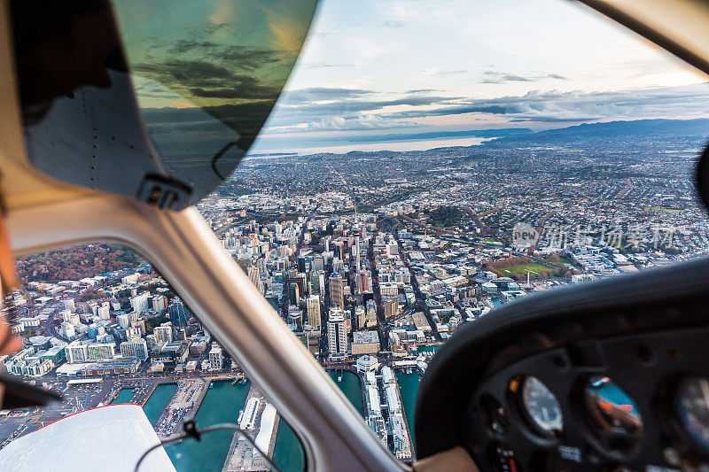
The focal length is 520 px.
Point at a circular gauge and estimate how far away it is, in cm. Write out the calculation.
Location: (612, 408)
Opposite edges: (588, 379), (634, 436)
Size in the image = sqrt((634 - 588)**2 + (436 - 379)**2) = 73 px
Real size ~ 7.8 cm
Depth = focal length * real size / size in the image = 520 * 7.8 / 73 = 55.6 cm
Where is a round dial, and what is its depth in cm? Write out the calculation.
Location: (541, 406)
Opposite edges: (526, 377), (556, 432)
Size in the image = sqrt((556 - 526)**2 + (432 - 377)**2) = 63 px
Real size ~ 7.6 cm
Depth = focal length * real size / size in the image = 520 * 7.6 / 63 = 62.7 cm
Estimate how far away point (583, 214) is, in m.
0.67
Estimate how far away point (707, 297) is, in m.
0.47
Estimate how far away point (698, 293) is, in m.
0.47
